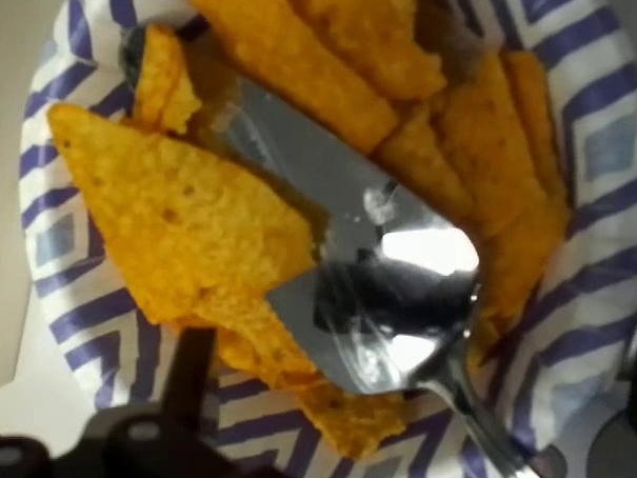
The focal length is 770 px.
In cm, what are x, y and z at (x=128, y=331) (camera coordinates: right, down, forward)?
(-4.9, 2.4, 19.7)

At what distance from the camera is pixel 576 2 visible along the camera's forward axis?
0.470 ft

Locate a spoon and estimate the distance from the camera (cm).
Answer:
(380,295), 16.6 cm

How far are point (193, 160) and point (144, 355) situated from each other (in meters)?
0.055

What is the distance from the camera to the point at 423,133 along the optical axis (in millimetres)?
168

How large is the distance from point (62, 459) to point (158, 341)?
0.085 m

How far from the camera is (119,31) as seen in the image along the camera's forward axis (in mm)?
186

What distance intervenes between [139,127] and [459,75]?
72 mm

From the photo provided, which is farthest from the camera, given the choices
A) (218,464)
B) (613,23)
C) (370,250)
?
(370,250)

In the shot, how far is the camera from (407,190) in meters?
0.167

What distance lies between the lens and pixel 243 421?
0.192 meters

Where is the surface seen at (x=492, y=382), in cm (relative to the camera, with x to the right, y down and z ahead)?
(3.7, 3.1, 16.7)

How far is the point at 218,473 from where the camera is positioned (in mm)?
99

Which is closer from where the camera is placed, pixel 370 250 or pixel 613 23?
pixel 613 23

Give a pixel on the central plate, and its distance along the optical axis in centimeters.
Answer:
[613,221], 14.9 centimeters

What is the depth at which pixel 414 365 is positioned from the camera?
0.539 feet

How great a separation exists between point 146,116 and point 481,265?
8.2cm

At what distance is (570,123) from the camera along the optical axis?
151 millimetres
